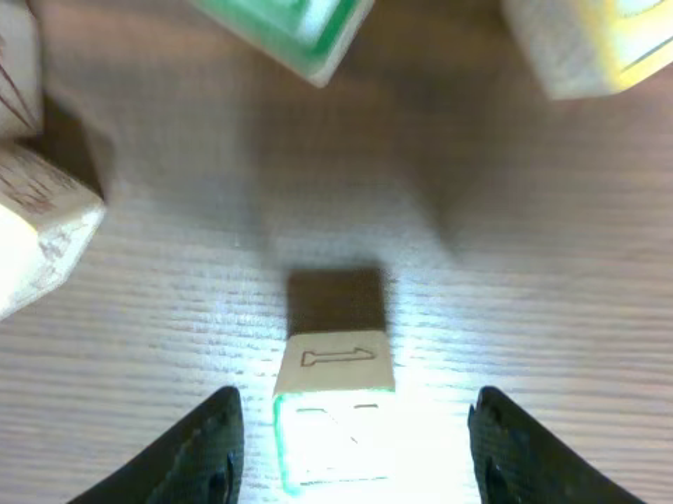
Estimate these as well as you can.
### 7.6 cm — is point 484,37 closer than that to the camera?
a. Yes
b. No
b

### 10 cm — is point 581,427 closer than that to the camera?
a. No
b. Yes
a

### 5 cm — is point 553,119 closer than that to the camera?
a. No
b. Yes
a

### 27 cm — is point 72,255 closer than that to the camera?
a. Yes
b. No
a

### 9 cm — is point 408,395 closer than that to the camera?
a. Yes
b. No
b

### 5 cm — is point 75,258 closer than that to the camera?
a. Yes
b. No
b

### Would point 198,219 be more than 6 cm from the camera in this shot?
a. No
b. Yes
b

